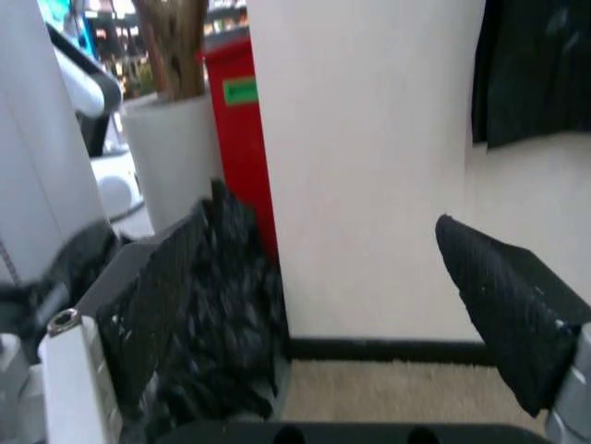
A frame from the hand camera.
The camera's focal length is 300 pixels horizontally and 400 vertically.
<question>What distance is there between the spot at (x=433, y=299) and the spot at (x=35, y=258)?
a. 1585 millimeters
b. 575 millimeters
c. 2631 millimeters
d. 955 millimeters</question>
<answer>d.</answer>
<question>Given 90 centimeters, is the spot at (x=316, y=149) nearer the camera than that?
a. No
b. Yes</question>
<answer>b.</answer>
